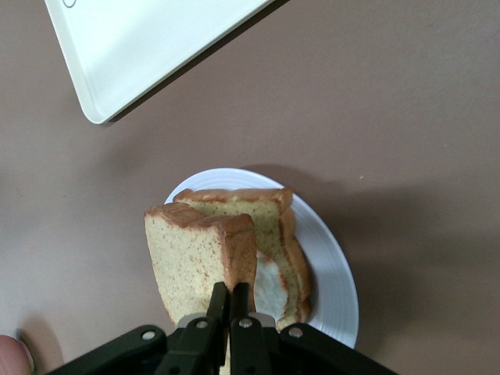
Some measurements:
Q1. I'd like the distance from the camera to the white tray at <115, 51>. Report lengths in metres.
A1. 0.349 metres.

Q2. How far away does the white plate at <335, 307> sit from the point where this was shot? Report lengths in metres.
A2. 0.231 metres.

